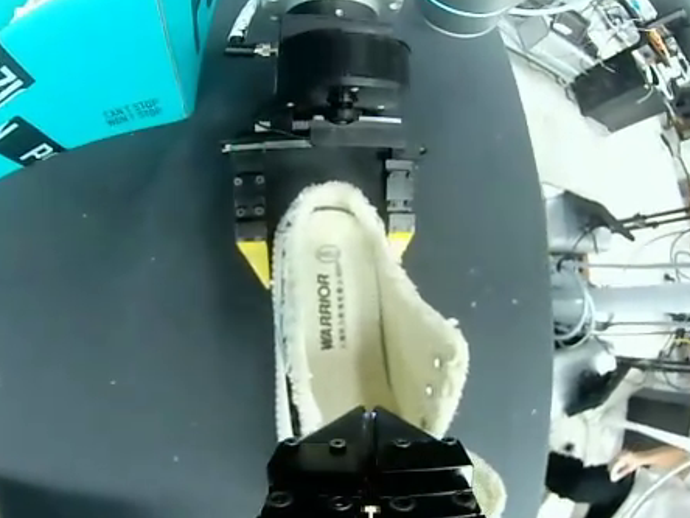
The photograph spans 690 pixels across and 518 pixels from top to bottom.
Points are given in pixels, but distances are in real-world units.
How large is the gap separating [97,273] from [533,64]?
6.918 feet

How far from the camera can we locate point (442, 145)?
298mm

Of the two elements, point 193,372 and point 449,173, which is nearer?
point 193,372

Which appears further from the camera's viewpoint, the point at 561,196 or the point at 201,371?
the point at 561,196

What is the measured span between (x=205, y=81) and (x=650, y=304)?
115.7 cm

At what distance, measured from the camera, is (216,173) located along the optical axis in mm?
234

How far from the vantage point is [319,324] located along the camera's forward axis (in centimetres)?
21.8

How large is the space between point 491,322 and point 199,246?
0.262 m

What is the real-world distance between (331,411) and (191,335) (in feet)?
0.373

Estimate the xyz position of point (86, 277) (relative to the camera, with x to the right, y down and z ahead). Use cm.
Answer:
(-19.9, 0.8, 19.4)

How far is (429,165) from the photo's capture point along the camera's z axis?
289 mm

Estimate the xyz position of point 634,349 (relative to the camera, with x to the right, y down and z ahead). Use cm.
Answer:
(113.2, 32.0, 87.5)

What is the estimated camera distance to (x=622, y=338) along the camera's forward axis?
87.3 cm

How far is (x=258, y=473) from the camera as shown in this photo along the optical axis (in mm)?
208

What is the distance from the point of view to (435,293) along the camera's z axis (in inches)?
10.68

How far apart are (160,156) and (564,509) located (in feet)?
6.978

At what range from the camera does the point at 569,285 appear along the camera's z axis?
91.6 cm

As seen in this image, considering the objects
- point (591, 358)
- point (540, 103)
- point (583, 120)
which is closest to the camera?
point (591, 358)

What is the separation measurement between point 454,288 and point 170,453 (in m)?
0.275

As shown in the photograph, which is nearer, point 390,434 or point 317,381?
point 390,434

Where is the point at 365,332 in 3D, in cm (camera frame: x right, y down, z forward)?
(1.4, 5.1, 22.4)

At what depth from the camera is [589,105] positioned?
58.70 inches

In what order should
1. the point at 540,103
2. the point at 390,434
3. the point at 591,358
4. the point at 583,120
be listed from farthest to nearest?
the point at 583,120 > the point at 540,103 > the point at 591,358 > the point at 390,434
